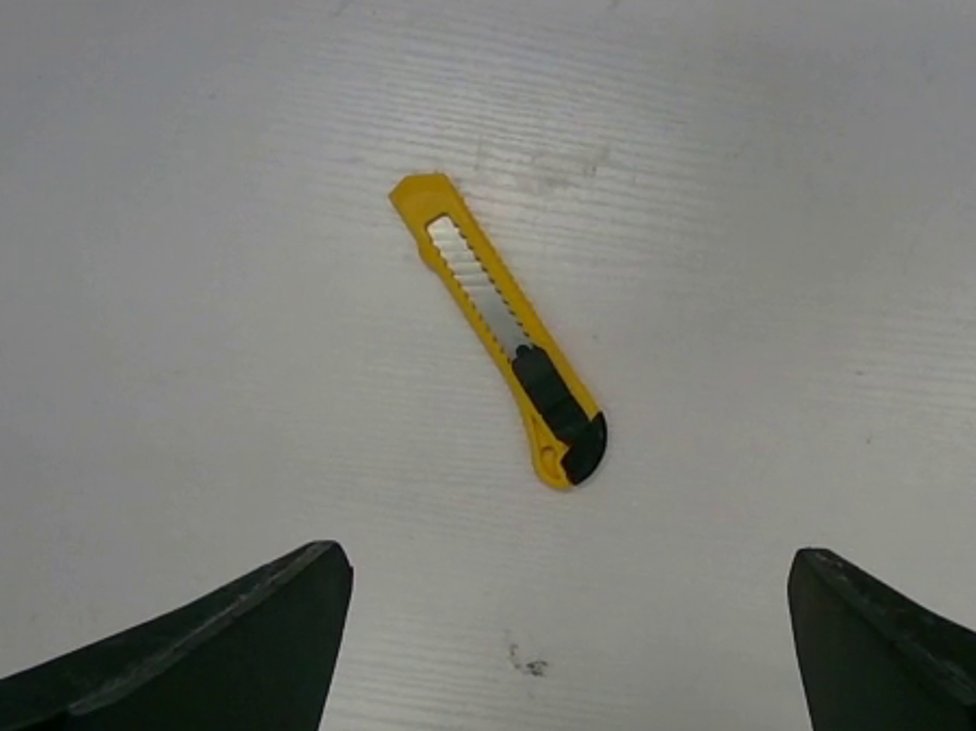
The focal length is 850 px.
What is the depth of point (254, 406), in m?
0.32
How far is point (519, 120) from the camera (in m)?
0.31
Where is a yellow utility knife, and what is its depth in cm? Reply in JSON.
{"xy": [567, 426], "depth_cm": 31.3}
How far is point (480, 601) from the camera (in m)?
0.33
